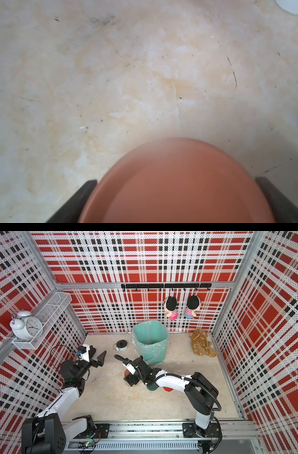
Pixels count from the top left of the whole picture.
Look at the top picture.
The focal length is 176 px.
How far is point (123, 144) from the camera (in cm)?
22.3
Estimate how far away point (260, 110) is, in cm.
23.0
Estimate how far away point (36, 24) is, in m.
0.308
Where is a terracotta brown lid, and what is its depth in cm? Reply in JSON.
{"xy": [176, 201], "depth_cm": 7.6}
